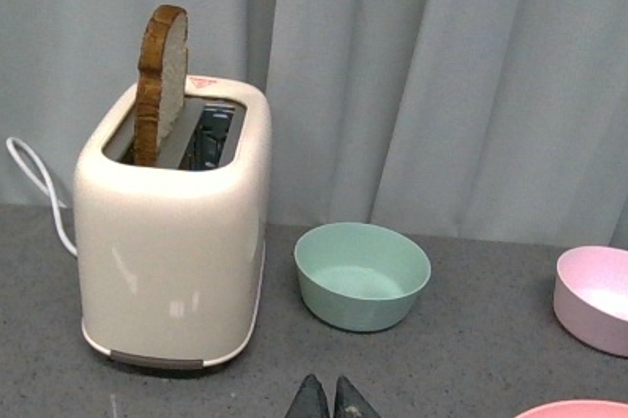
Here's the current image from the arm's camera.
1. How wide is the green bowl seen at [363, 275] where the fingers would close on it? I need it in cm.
Approximately 11.6 cm.
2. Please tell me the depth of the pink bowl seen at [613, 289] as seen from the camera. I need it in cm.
Approximately 59.6 cm.
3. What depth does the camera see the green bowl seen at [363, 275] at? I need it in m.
Approximately 0.604 m.
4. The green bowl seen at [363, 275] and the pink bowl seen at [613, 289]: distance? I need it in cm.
Approximately 23.7 cm.
